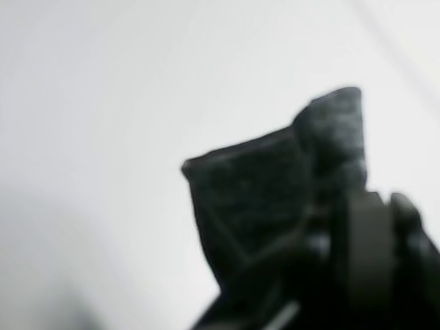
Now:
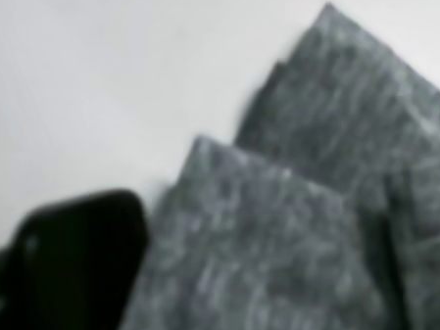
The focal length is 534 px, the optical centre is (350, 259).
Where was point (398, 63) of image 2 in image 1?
out of view
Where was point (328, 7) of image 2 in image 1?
out of view
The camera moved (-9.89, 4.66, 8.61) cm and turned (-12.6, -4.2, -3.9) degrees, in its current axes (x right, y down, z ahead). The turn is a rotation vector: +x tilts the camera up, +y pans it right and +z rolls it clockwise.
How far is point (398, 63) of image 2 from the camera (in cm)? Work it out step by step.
Match in image 1: out of view, so can't triangulate
Depth ≈ 14.4 cm
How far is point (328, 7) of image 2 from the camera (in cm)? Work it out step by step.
Match in image 1: out of view, so can't triangulate
Depth ≈ 13.8 cm
